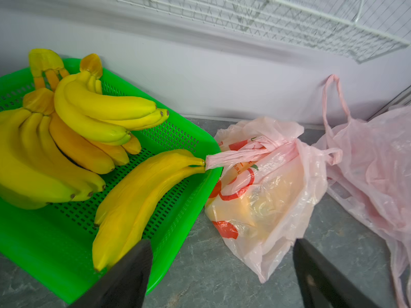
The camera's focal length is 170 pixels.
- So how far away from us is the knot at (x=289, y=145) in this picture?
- Roughly 279 millimetres.
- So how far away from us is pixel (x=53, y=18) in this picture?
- Roughly 313 millimetres.
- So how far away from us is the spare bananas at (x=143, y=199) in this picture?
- Roughly 283 millimetres.
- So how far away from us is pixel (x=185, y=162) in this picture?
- Roughly 320 millimetres.
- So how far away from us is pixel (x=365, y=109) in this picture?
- Roughly 566 millimetres.
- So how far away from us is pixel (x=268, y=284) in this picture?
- Roughly 304 millimetres.
